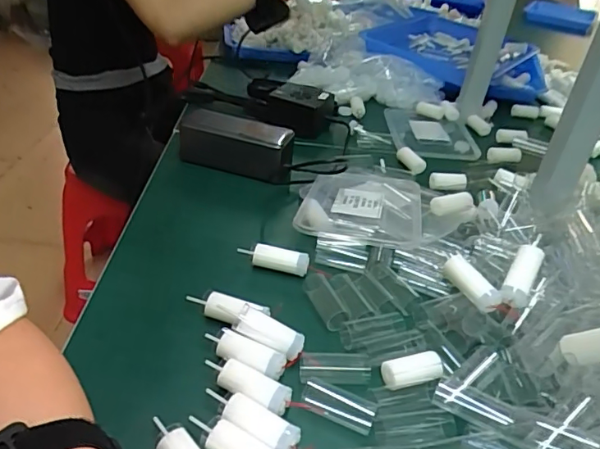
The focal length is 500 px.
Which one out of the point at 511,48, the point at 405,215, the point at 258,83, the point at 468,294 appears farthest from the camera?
the point at 511,48

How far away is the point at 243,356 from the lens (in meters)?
0.354

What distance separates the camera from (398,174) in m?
0.599

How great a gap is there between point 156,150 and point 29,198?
1182mm

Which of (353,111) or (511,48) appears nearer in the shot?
(353,111)

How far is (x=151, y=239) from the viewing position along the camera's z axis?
19.19 inches

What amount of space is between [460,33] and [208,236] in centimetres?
85.0

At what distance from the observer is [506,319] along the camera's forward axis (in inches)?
15.49

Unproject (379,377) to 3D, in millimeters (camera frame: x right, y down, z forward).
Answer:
(59, 113, 372)

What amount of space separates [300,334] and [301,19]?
782mm

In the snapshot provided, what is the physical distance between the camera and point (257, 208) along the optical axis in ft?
1.793

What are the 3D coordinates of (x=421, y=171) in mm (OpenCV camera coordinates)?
(158, -69, 654)

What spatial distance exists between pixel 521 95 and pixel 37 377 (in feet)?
3.021

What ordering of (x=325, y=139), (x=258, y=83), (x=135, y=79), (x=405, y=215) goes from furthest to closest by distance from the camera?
(x=135, y=79), (x=258, y=83), (x=325, y=139), (x=405, y=215)

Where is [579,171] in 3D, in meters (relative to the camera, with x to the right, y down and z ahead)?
(0.298, -0.056, 0.537)

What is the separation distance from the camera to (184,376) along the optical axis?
34.4 centimetres

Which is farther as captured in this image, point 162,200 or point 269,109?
point 269,109

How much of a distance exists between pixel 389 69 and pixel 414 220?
1.363ft

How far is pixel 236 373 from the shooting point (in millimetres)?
343

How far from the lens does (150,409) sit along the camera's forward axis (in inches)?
12.59

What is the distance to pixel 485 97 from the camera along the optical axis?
2.801ft

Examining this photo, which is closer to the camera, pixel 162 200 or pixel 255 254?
pixel 255 254

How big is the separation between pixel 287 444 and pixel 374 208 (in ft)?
0.922
